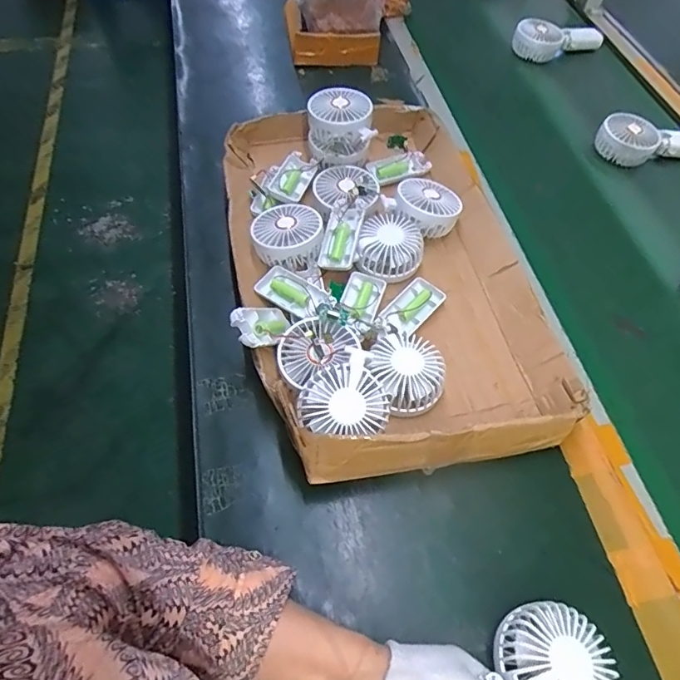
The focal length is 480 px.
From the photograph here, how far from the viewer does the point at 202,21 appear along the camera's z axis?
882 millimetres

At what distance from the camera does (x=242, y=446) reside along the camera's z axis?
494 mm

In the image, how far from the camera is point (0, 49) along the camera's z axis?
1.617 m

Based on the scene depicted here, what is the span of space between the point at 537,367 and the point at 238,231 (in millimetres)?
395

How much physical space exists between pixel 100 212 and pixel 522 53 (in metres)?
1.219

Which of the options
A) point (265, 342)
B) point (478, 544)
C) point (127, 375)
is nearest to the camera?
point (478, 544)

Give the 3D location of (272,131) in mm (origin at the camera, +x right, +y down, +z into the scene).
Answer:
(-100, -307, 715)

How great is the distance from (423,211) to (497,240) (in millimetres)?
105

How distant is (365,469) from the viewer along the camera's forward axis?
44.6cm

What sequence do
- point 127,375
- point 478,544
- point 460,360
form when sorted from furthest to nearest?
point 127,375 > point 460,360 > point 478,544

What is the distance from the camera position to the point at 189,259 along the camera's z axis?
0.612 meters

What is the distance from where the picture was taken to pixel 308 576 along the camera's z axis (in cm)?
43.5

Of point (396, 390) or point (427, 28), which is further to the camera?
point (427, 28)

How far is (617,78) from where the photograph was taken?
91.1cm

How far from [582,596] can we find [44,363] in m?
1.378

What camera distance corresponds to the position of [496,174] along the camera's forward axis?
0.739 meters

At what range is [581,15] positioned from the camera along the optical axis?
103.6 cm

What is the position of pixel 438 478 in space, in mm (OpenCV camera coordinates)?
(99, 139, 487)

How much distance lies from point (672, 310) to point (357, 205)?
43.0 cm

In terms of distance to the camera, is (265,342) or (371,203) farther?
(371,203)

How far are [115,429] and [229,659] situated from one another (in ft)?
3.326

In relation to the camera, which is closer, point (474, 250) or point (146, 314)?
point (474, 250)

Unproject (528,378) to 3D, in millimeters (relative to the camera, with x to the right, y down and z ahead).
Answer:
(210, 43, 541)
